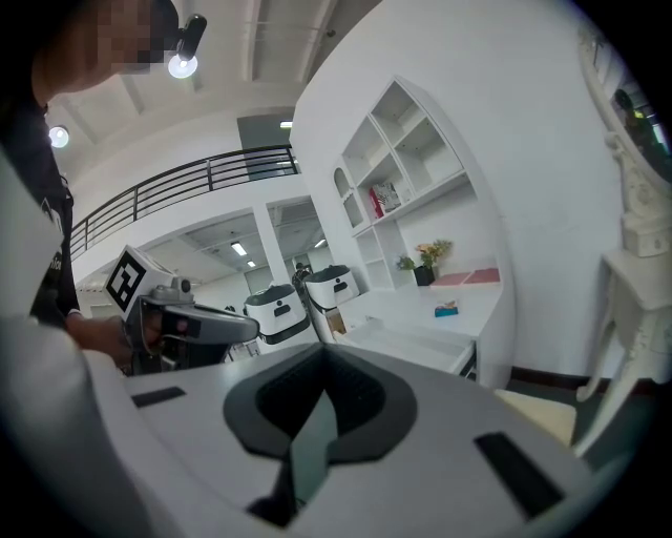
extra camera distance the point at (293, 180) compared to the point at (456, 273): 1.7 metres
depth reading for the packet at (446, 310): 0.5 metres
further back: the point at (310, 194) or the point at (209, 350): The point at (310, 194)
